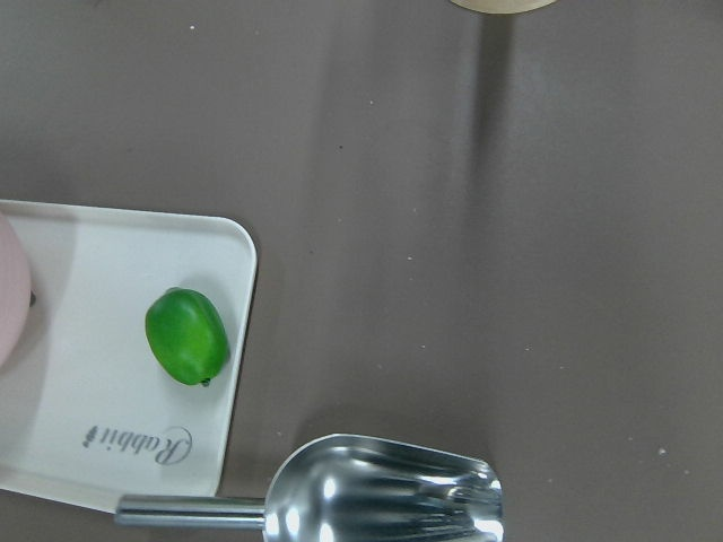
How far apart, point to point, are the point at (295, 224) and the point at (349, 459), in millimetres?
176 mm
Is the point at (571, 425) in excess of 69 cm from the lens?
no
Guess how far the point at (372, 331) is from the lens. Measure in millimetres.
374 mm
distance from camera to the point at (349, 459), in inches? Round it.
13 in
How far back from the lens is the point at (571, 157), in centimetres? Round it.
37 cm
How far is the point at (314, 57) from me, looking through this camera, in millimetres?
429 mm
